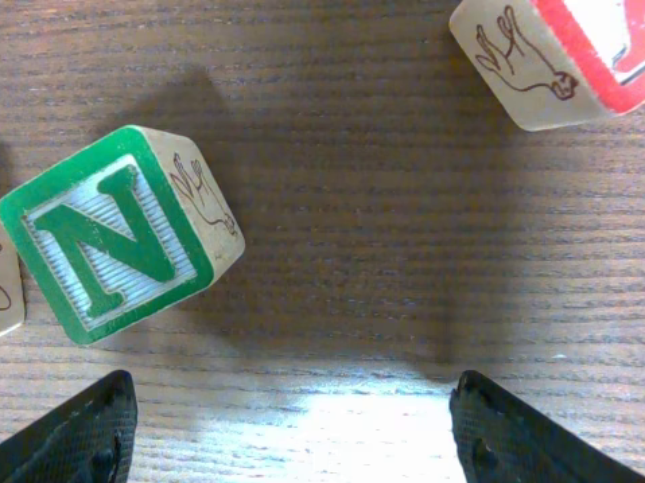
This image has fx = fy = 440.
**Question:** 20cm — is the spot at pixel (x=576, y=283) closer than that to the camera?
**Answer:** Yes.

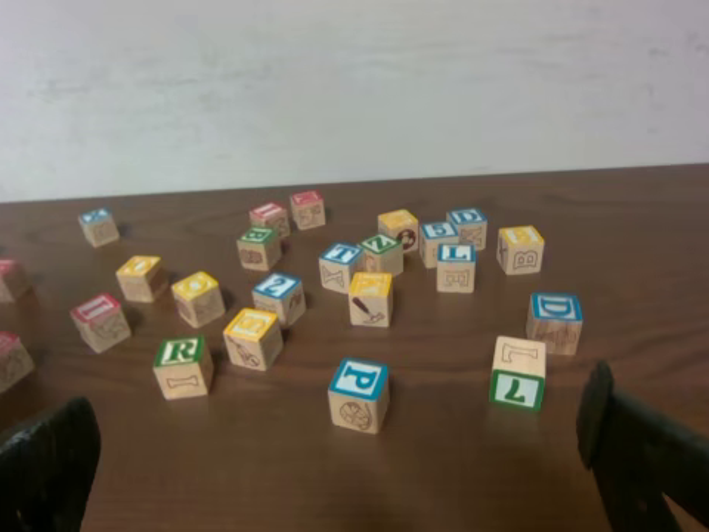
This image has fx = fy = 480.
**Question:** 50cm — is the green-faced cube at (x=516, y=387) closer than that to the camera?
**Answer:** Yes.

